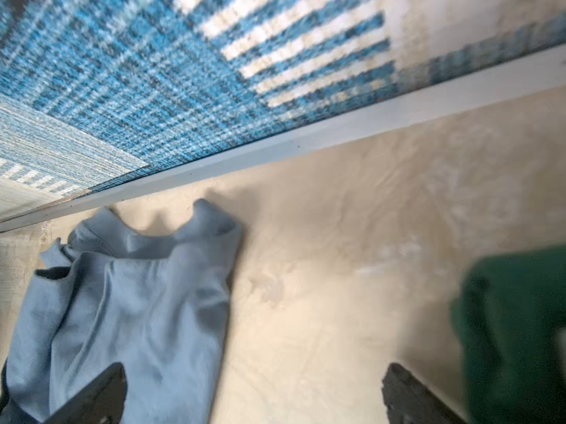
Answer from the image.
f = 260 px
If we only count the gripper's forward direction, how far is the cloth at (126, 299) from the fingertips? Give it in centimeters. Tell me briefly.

That'd be 9.5cm.

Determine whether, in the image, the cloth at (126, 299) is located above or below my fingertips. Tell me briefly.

In the image, the cloth at (126, 299) is above the fingertips.

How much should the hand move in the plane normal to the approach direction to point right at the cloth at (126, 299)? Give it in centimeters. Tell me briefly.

Go 9.6cm to the left and 4.6cm down.

